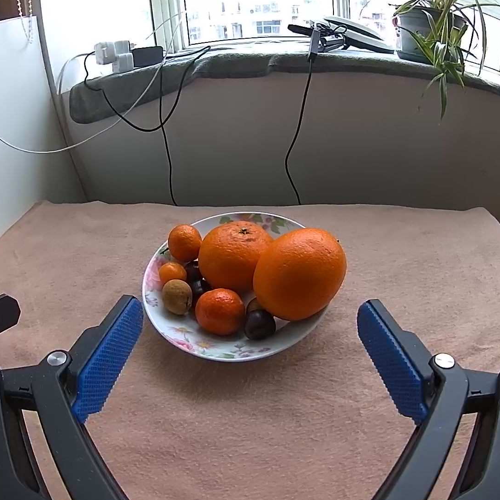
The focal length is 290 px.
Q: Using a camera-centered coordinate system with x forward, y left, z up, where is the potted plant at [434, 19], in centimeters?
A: (27.7, -28.4, 30.9)
